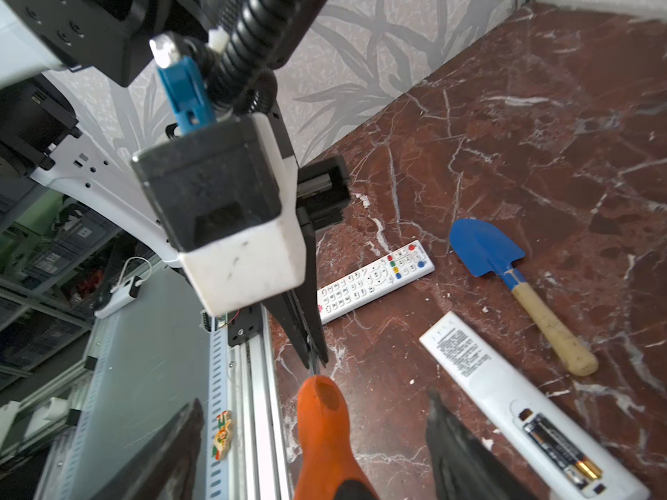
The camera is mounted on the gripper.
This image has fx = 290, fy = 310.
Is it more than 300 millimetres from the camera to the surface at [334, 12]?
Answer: yep
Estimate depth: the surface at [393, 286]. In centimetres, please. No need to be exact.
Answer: 40 centimetres
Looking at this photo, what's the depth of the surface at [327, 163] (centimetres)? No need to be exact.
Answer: 15 centimetres
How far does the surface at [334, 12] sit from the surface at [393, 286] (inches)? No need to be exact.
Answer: 21 inches
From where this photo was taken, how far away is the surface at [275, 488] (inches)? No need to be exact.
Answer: 13 inches
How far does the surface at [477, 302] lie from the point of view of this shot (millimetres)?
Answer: 355 millimetres
